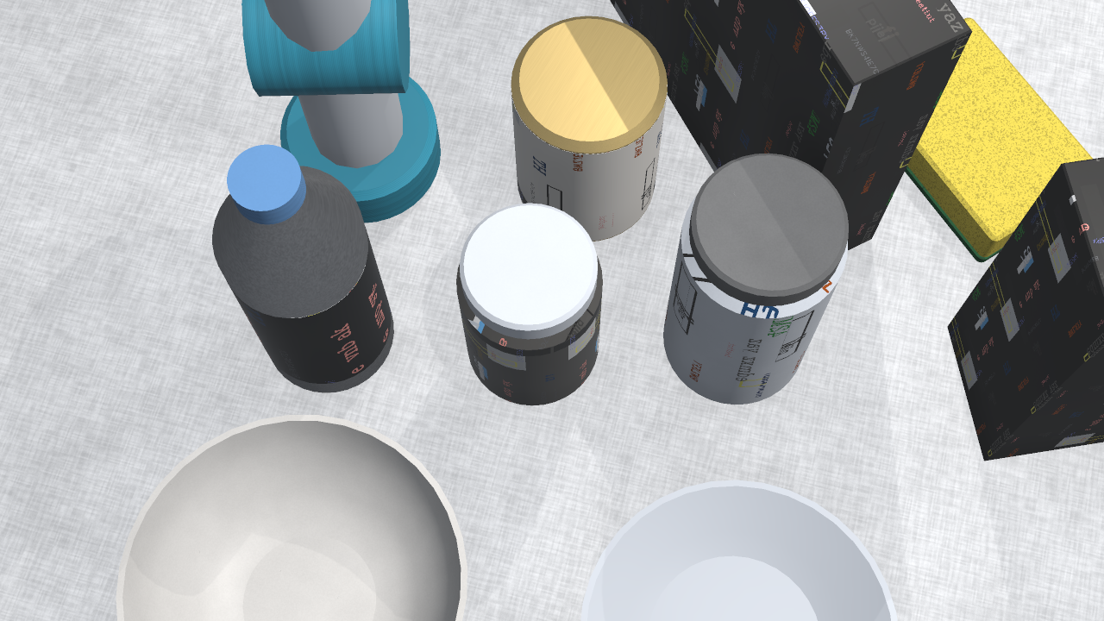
Input: Find the depth of the can at [589, 122]. Answer in a sentence.
Output: That's 68.1 centimeters.
Input: Where along the depth axis is the jar at [753, 276], counting from the camera? Answer in a sentence.
Output: The camera is 61.1 centimeters from the jar at [753, 276].
Input: Is the camera more than 60 centimeters away from pixel [335, 161]? True or false?
Output: true
